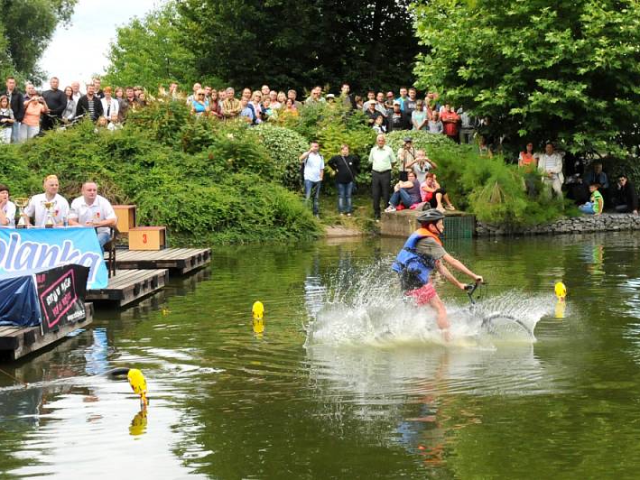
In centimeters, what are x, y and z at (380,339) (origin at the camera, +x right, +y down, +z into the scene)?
(76, 126, 1446)

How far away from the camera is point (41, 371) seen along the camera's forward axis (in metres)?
13.1

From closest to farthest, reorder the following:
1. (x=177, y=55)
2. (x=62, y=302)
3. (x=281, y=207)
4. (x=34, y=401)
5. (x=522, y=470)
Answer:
(x=522, y=470), (x=34, y=401), (x=62, y=302), (x=281, y=207), (x=177, y=55)

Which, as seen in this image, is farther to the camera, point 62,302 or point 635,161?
point 635,161

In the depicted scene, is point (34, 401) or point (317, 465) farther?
point (34, 401)

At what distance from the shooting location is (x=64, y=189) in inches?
1166

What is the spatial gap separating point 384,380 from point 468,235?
1886 centimetres

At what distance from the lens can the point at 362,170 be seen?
34.5m

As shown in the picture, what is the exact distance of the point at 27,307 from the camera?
550 inches

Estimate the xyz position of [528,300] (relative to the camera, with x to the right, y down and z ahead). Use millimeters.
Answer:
(3177, 928, 17454)

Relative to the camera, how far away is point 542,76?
33.7 meters

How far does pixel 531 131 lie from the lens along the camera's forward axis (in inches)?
1350

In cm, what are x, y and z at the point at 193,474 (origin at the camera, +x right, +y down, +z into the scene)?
(-99, 184, 904)

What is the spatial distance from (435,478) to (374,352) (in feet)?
17.0

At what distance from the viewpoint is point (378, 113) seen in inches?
1371

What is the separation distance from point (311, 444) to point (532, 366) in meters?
3.88

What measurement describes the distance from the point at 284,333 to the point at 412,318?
1.99 metres

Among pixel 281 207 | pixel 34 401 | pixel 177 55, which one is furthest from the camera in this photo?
pixel 177 55

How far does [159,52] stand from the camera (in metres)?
74.0

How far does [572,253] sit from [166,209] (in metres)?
10.2

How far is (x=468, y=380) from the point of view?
12126mm

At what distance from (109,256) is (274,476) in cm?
1070
